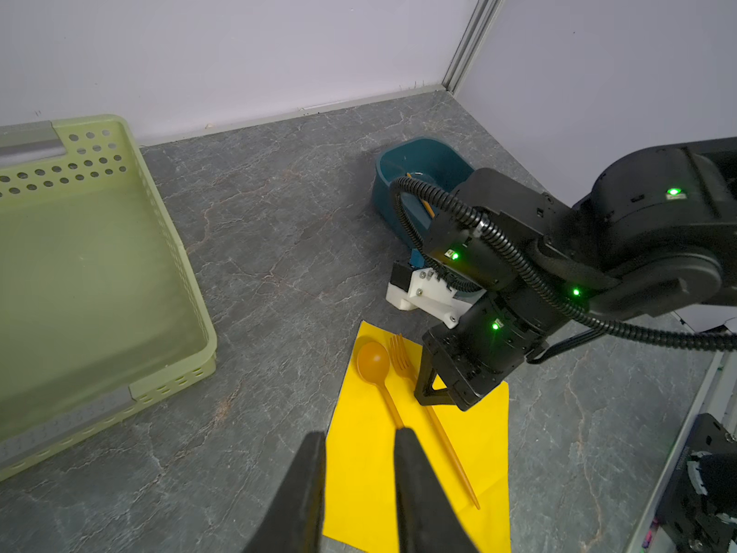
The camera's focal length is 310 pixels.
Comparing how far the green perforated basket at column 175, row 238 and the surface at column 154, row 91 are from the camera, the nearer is the green perforated basket at column 175, row 238.
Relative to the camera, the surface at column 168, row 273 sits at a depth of 34.4cm.
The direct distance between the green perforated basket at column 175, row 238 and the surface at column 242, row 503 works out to 23.2cm.
